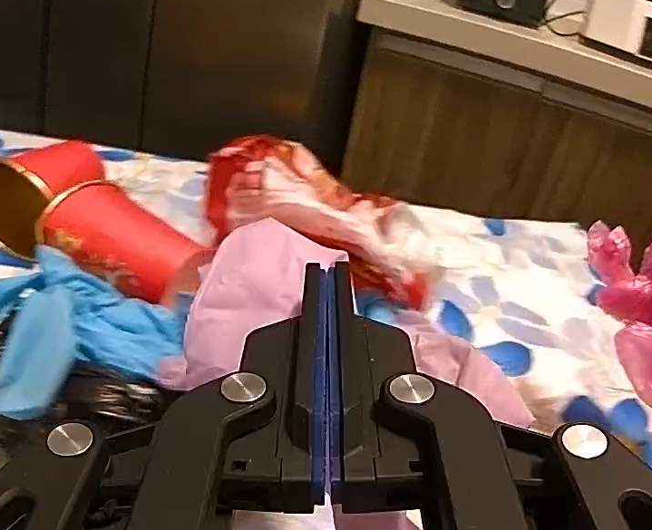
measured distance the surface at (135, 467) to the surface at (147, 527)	1.9 cm
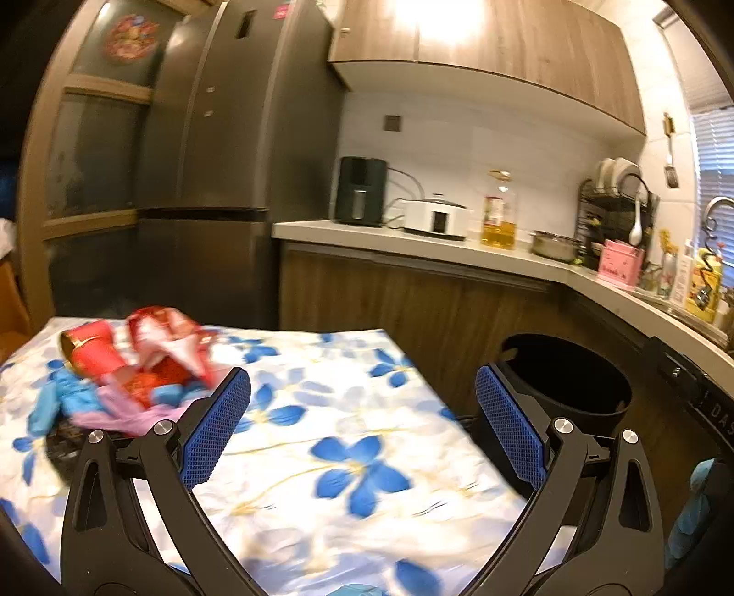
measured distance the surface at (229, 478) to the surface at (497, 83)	140.3 cm
